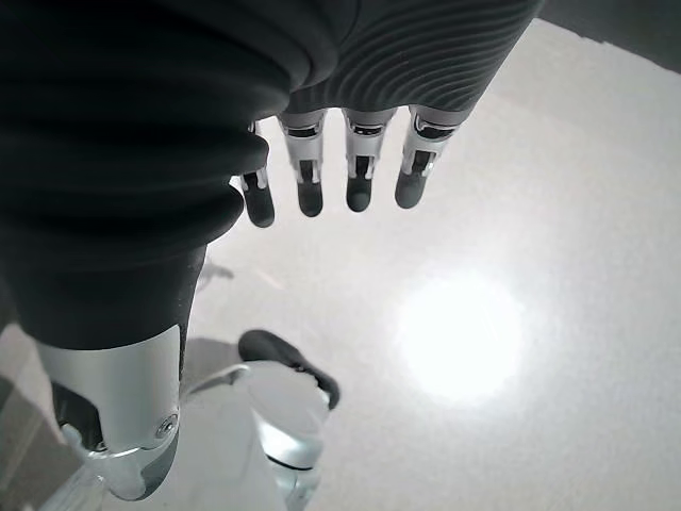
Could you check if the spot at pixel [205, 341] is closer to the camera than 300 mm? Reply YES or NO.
NO.
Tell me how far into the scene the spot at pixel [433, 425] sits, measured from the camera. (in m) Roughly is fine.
0.54 m.
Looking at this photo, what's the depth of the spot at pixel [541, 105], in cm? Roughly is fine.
56 cm.
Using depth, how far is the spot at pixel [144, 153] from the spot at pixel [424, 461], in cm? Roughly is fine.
62 cm.
